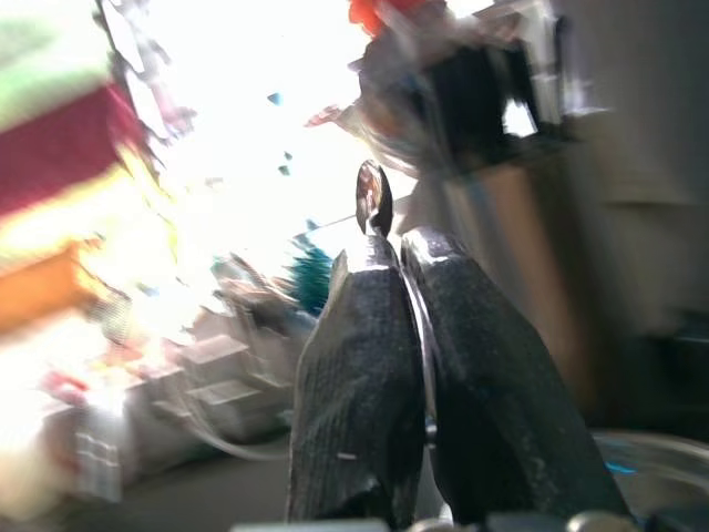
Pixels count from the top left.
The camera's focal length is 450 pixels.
Question: The point at (184,367) further away than the point at (373,300)? (yes/no)
Answer: Yes

Question: How far from the camera would you say the point at (274,384) is? Roughly is fine. Write numbers in words.
Answer: Fifty-seven centimetres

Question: How far is the point at (124,90) beyond the point at (491,31) as seen from the camera? Roughly is fine. Write numbers in words.
Answer: Twenty-five centimetres

Question: camera to the point at (108,119) distance pls
Roughly is fine. Write numbers in words.
Answer: Sixty-two centimetres

Question: How far away from the viewer does the point at (103,272) sit? Roughly is fine. Write numbers in words.
Answer: Sixty-four centimetres

Question: Checking: how far is the point at (274,384) from the point at (373,300)? Roughly is fine. Write numbers in words.
Answer: Fifty-four centimetres

